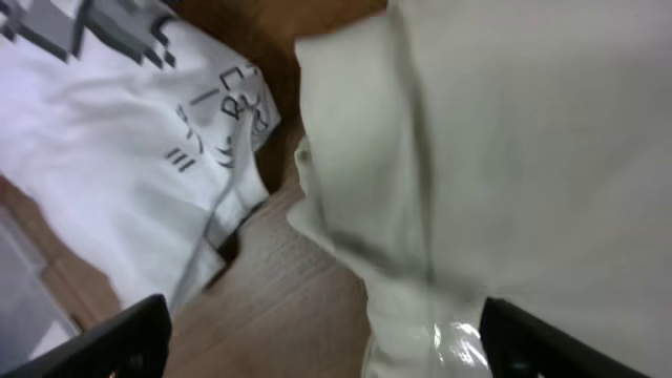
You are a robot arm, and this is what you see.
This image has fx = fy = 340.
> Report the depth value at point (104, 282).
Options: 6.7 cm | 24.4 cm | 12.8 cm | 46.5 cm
24.4 cm
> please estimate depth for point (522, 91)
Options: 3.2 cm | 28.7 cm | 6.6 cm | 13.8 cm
13.8 cm
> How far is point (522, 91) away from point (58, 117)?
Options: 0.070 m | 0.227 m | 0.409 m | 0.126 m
0.227 m
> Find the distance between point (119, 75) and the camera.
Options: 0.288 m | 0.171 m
0.171 m
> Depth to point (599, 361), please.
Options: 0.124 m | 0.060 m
0.060 m
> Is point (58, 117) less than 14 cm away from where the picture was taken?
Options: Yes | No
No
